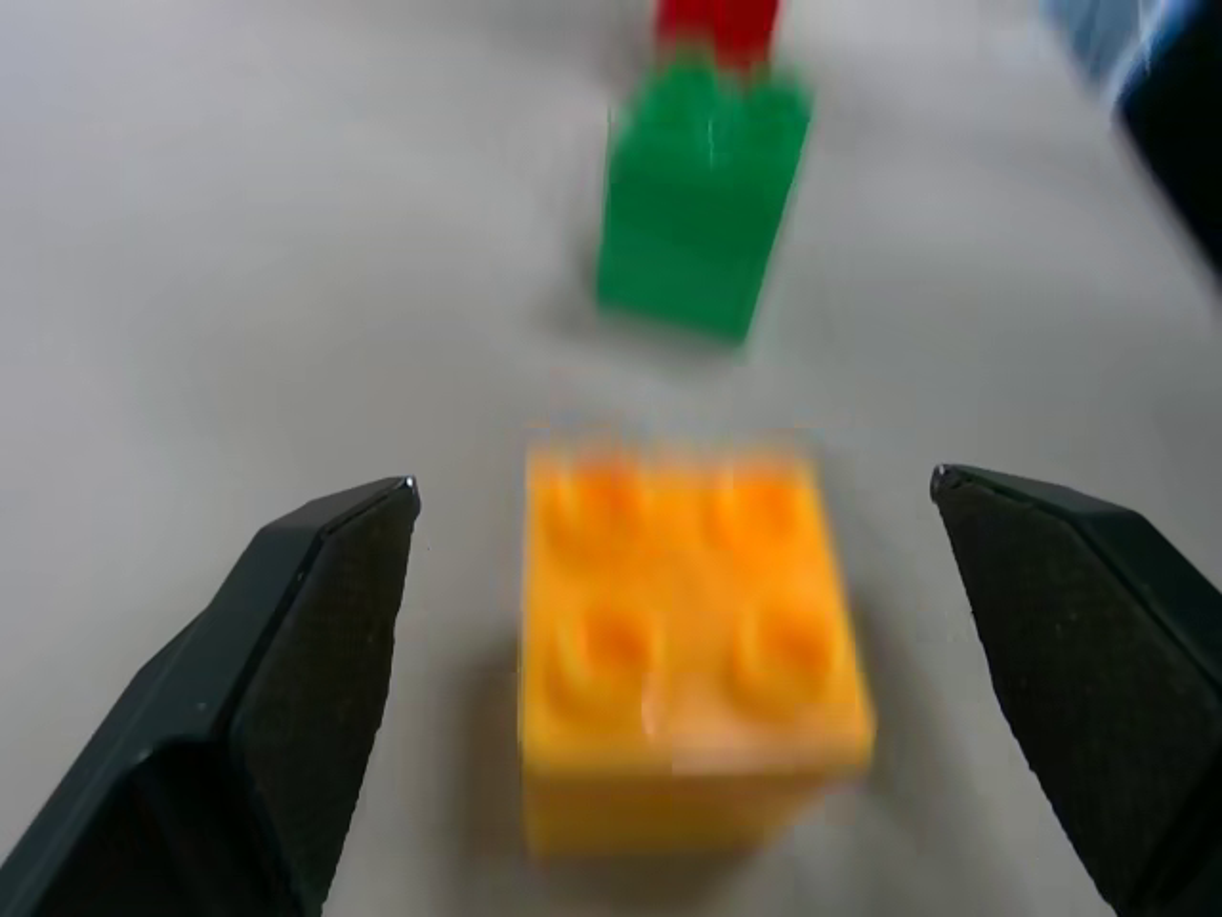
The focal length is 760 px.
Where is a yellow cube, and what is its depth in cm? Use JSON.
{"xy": [694, 702], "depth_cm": 7.5}
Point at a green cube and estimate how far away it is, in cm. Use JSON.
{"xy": [707, 148], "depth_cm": 12.2}
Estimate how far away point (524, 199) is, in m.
0.169
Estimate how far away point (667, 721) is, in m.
0.073
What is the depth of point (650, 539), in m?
0.086
